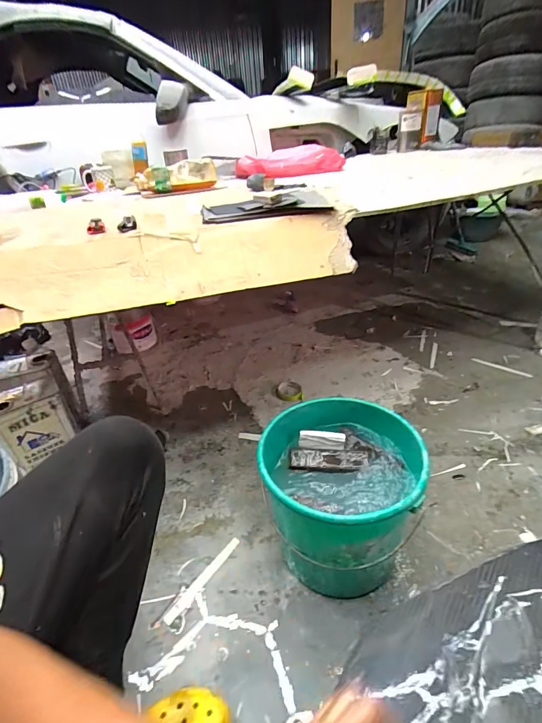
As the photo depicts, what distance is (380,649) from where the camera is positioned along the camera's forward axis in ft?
1.282

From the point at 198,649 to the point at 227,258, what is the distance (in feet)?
2.292

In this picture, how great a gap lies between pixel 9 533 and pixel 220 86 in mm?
2163

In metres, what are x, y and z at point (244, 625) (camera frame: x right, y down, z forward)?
(-0.046, 0.457, 0.642)

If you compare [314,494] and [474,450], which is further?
[474,450]

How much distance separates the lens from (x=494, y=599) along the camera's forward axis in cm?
39.4

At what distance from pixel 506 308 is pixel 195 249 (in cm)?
144.9

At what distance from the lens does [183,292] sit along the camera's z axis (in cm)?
66.9

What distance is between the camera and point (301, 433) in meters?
0.729

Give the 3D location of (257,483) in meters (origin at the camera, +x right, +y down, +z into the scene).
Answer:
(-0.032, 0.294, 0.890)

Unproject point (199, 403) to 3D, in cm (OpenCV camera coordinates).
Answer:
(-22.1, 13.0, 114.9)

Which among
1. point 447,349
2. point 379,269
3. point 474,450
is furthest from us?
point 379,269

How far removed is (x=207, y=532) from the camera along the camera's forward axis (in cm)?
79.3

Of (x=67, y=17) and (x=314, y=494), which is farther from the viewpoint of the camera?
(x=67, y=17)

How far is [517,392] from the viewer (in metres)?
1.116

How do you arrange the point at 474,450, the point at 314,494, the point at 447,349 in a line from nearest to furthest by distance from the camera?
the point at 314,494
the point at 474,450
the point at 447,349

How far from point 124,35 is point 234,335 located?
4.793 feet

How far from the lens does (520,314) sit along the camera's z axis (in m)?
1.548

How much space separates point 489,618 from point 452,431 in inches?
26.77

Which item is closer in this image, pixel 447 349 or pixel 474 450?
pixel 474 450

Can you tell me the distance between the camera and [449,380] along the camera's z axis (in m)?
1.183

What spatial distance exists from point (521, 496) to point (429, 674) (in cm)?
60.8

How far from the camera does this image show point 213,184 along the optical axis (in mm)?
1368
